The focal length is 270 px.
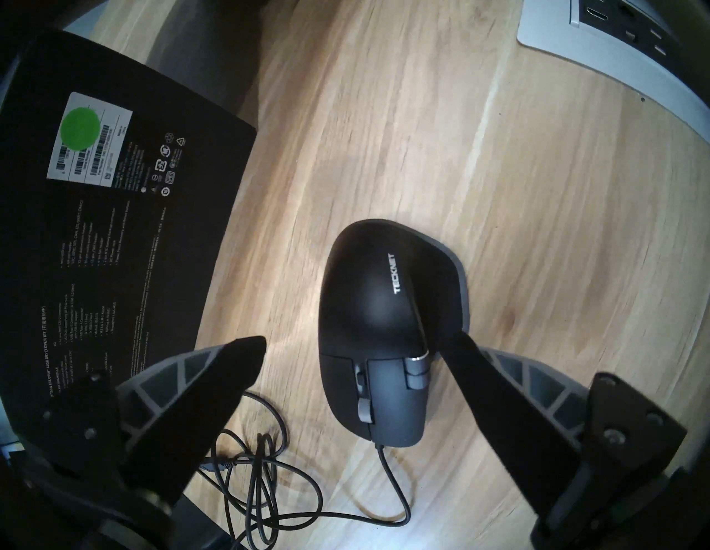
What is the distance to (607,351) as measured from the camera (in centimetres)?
11.8

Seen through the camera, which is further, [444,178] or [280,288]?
[280,288]

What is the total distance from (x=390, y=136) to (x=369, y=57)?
0.056 meters

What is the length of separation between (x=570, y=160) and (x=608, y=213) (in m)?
0.033

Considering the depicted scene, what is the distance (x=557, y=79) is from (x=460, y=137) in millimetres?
65

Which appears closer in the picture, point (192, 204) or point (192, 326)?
point (192, 204)

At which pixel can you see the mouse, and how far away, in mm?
(378, 333), 115 mm

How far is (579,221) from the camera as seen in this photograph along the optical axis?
12.1cm

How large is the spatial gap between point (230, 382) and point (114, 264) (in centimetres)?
10.7

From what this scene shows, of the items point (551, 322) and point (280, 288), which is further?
point (280, 288)

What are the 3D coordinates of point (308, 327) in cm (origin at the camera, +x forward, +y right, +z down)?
(17.7, -2.9, 4.0)

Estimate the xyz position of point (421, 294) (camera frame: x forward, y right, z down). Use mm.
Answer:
(124, 33, 13)

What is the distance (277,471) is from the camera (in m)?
0.195

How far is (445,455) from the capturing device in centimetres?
15.0

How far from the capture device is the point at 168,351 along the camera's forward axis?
0.624 ft

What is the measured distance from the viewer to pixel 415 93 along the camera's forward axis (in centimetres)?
14.7

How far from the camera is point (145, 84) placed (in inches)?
4.18

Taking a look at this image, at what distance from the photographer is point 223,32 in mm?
196
